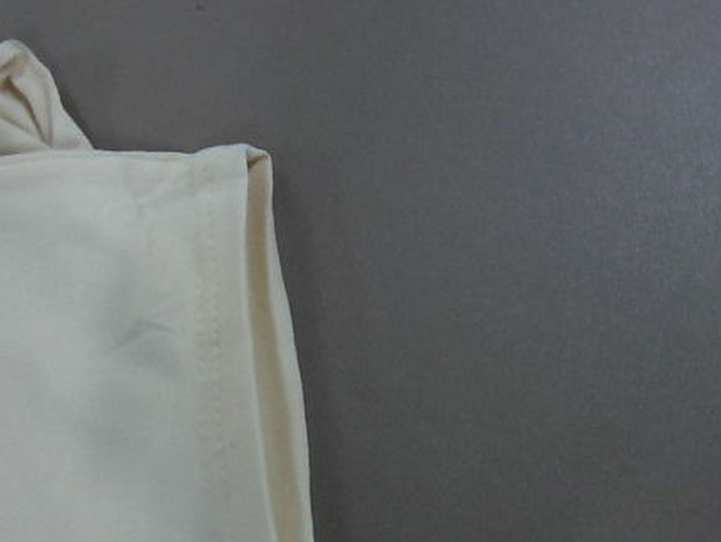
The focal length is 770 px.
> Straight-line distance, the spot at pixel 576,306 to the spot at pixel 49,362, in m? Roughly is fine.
The distance separating the spot at pixel 576,306 and the spot at pixel 49,362 is roughly 0.15 metres.
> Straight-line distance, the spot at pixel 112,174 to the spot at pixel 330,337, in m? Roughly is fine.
The distance separating the spot at pixel 112,174 and the spot at pixel 330,337 is roughly 0.08 metres.
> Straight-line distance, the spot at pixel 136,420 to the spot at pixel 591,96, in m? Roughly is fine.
The distance separating the spot at pixel 136,420 and the spot at pixel 591,96 is roughly 0.16 metres.
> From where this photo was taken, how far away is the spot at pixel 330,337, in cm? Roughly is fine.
The camera sees the spot at pixel 330,337 at a depth of 22 centimetres.
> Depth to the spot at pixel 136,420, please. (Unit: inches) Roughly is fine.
The range from the camera to the spot at pixel 136,420 is 8 inches.
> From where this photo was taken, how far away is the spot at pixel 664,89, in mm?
In camera coordinates, the spot at pixel 664,89 has a depth of 227 millimetres.
